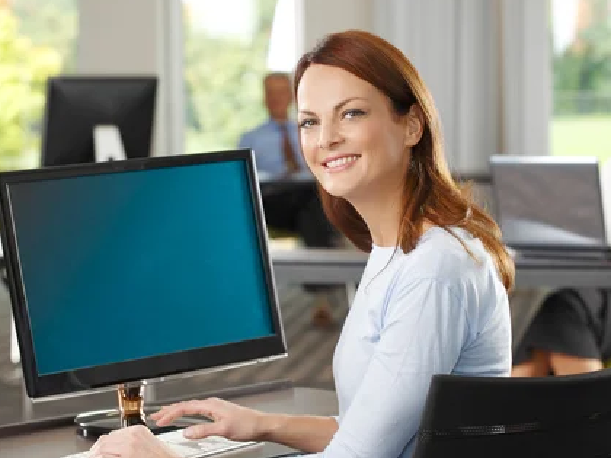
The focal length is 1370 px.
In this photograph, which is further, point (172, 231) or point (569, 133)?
point (569, 133)

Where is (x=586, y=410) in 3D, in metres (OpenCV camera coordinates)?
(0.32, 0.21, 1.56)

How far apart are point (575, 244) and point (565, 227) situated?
0.06 metres

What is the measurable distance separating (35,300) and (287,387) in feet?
2.06

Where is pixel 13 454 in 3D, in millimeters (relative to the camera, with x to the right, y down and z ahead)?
(-449, 347, 2108)

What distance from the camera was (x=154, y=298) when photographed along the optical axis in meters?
2.22

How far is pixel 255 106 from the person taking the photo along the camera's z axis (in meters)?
9.55

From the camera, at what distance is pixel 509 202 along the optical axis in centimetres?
428

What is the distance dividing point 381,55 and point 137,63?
7.52m

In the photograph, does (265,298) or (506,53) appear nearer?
(265,298)

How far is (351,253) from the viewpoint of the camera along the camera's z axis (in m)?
4.51

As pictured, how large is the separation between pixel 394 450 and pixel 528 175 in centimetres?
255

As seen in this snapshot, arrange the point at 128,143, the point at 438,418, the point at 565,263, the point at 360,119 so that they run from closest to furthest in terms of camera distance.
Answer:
the point at 438,418 → the point at 360,119 → the point at 565,263 → the point at 128,143

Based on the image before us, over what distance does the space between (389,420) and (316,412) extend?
64 centimetres

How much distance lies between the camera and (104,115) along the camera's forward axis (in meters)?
4.91

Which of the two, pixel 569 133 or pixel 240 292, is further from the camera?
pixel 569 133

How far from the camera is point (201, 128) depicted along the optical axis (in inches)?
377

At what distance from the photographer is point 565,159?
412 centimetres

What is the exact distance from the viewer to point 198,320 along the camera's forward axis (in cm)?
225

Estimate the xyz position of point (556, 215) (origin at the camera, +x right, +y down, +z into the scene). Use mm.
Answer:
(768, -40, 4191)

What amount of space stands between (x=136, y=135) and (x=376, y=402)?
337cm

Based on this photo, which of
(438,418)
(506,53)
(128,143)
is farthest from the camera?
(506,53)

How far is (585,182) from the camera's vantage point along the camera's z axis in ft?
13.5
